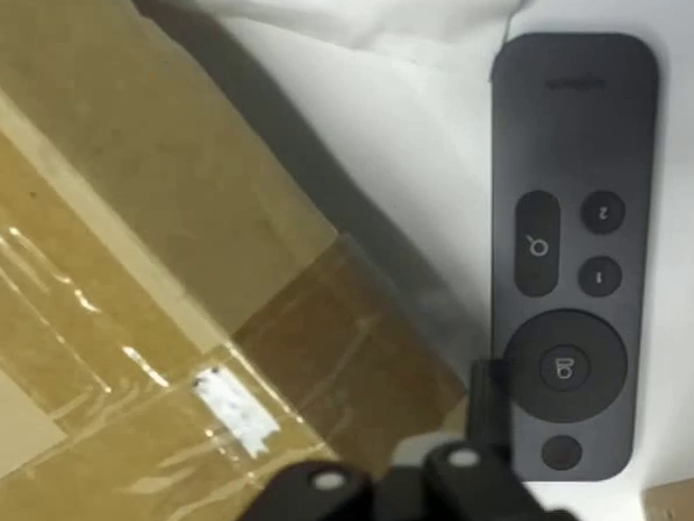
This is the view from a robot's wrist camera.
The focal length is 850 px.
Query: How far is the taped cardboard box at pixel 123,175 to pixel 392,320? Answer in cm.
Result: It comes to 7.1 centimeters.
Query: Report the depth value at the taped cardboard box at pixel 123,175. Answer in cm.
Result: Estimated at 18.9 centimeters.
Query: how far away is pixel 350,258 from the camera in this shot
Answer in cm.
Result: Maybe 21.4 centimeters.
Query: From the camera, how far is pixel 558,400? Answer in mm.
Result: Approximately 259 millimeters.
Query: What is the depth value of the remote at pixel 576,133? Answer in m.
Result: Close to 0.236 meters.
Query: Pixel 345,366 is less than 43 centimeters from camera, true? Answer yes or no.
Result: yes
